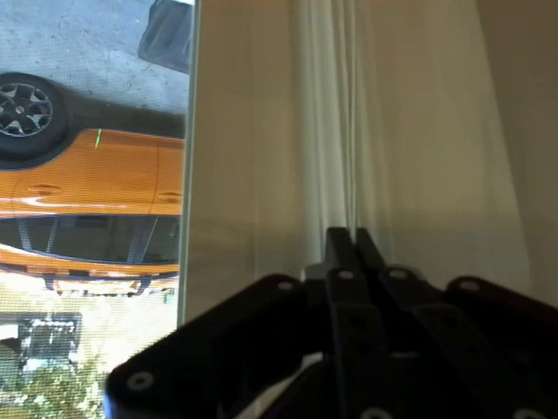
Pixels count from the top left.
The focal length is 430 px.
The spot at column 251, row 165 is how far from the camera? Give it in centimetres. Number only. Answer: 24.4
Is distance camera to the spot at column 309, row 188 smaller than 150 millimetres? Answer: No
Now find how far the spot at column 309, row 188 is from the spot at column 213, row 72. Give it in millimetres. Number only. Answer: 91
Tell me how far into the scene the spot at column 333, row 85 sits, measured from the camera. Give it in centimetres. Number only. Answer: 23.4
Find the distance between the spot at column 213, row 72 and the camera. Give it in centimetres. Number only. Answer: 25.6
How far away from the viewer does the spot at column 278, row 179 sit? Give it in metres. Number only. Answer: 0.245
